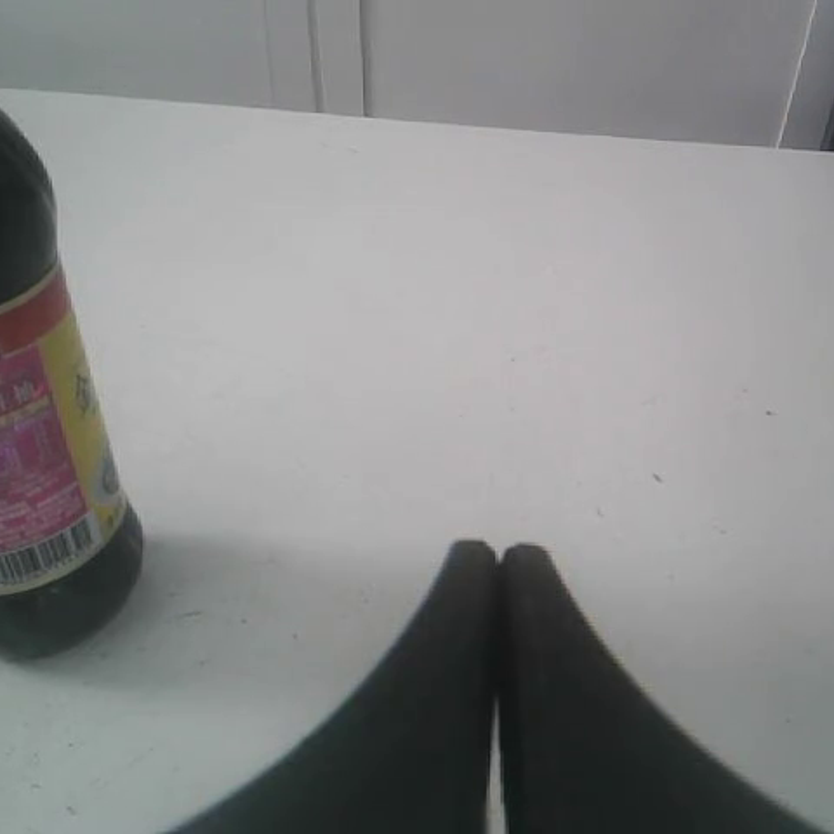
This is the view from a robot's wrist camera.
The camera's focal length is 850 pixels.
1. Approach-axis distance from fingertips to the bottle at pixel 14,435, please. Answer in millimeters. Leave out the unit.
112
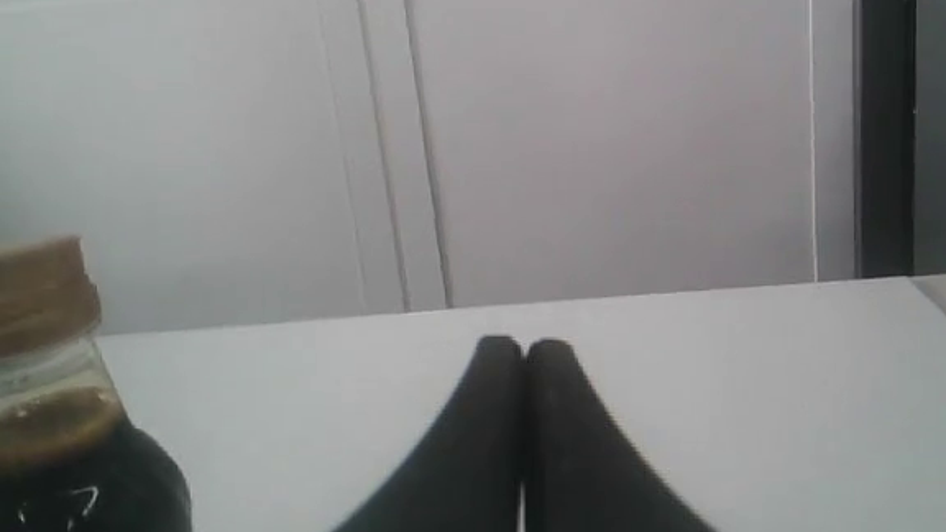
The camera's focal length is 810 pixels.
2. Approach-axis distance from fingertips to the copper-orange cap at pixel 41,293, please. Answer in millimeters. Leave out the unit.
101
